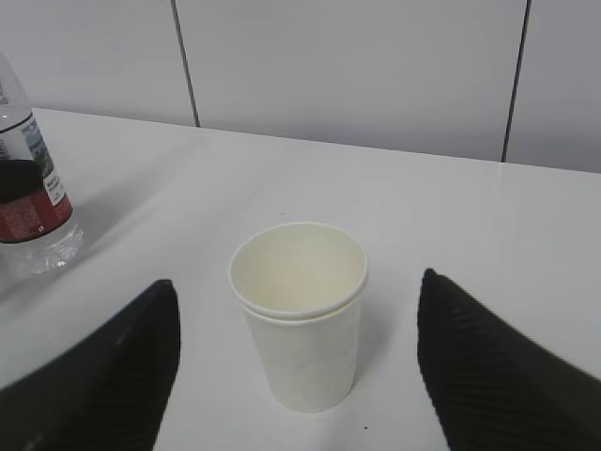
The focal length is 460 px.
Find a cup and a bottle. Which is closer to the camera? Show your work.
Cup: pixel (299, 274), depth ≈ 27.8 cm
Bottle: pixel (40, 230), depth ≈ 38.5 cm
Compare the depths: 27.8 < 38.5
Closer to the camera: cup
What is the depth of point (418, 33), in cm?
49.6
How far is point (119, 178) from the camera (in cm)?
54.4
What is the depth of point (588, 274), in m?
0.339
